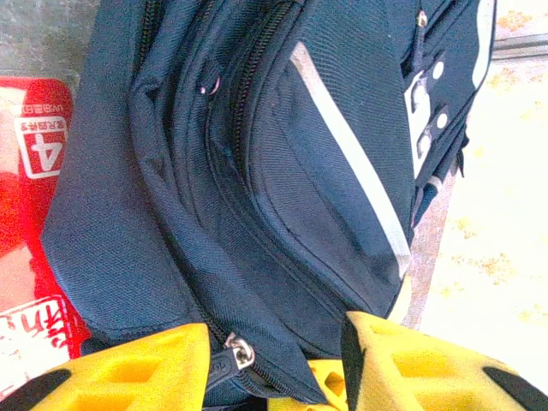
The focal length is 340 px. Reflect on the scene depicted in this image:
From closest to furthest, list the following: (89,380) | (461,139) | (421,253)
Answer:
(89,380), (461,139), (421,253)

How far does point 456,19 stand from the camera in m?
0.287

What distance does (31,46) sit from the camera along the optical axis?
12.3cm

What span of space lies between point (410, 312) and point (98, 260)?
0.565 meters

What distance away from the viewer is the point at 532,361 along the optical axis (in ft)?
1.784

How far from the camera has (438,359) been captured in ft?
0.225

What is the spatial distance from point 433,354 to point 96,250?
0.104 metres

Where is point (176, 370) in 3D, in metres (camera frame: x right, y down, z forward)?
(-0.019, 0.033, 0.067)

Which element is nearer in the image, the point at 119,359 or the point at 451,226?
the point at 119,359

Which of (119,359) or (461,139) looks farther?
(461,139)

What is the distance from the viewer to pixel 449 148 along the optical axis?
1.311ft

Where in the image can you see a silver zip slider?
(235, 353)

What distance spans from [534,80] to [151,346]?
0.794 metres

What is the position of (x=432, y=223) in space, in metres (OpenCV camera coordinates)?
(0.275, 0.028, 0.565)

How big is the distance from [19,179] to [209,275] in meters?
0.078

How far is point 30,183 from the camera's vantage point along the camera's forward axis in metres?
0.125

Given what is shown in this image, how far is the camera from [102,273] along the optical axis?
0.113 metres

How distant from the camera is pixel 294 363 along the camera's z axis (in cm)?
15.7
